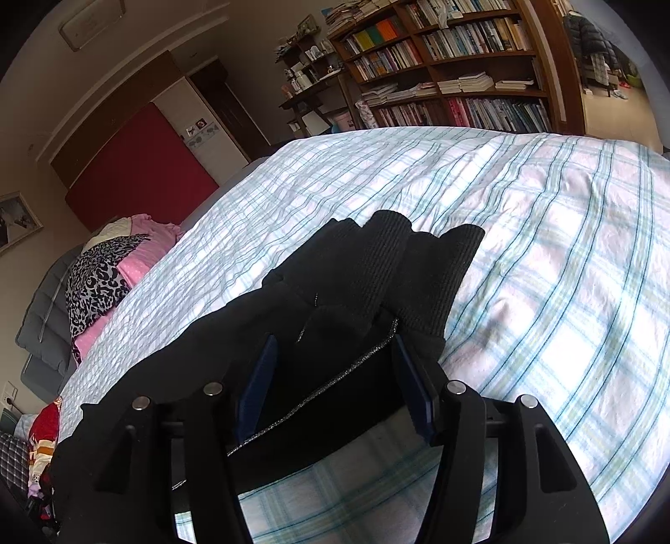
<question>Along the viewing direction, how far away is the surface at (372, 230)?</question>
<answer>14cm.</answer>
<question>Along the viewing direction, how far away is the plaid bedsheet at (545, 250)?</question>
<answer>10cm.</answer>
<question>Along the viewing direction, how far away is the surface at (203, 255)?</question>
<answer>47cm.</answer>
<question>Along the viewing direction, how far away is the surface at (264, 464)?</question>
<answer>10cm.</answer>
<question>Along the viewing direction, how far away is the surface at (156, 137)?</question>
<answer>250cm.</answer>
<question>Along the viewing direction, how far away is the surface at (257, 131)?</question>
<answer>459cm.</answer>
